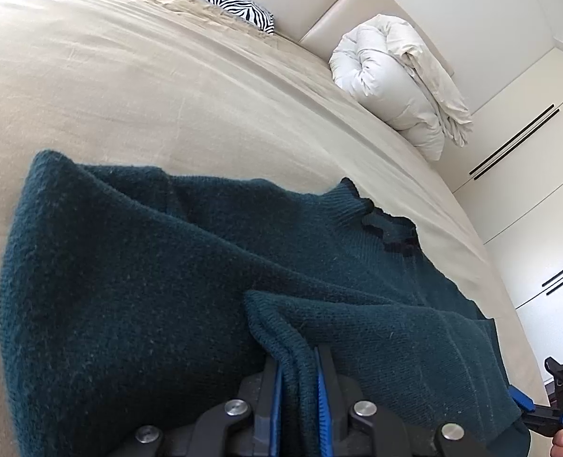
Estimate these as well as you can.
Estimate how far from the lens the spot at pixel (x=162, y=414) is. 6.4 cm
distance camera the spot at pixel (x=496, y=102) 168.1 cm
How far is it from the spot at pixel (x=496, y=102) over to the spot at pixel (x=336, y=323)? 254.4 cm
distance from the spot at pixel (x=469, y=96) to the spot at pixel (x=162, y=414)? 249.5 cm
Could you estimate how far the spot at pixel (x=344, y=45) is from the camera? 124.8 cm
What is the distance between the camera and the spot at pixel (x=469, y=96)? 173.6 cm
